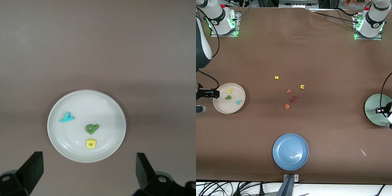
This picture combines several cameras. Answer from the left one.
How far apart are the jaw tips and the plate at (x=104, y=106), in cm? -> about 25 centimeters
